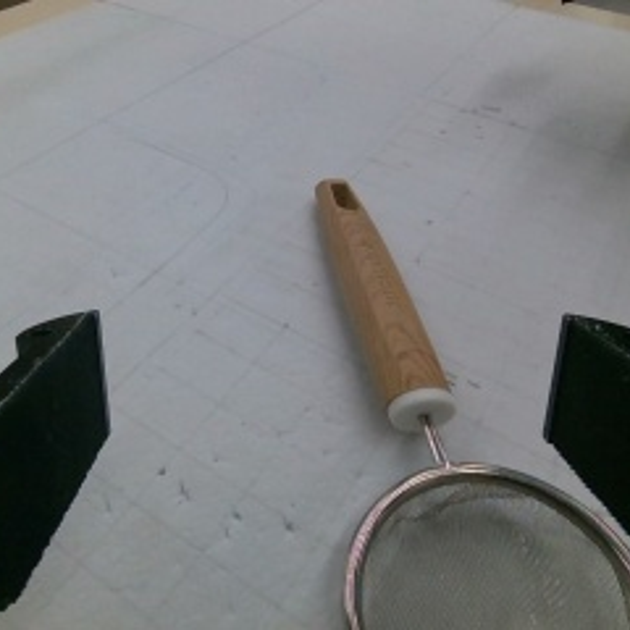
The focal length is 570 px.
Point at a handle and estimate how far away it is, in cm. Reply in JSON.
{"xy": [402, 360], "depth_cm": 17.0}
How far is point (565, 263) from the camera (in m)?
0.234
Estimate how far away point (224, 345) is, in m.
0.198
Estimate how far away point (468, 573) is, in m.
0.148
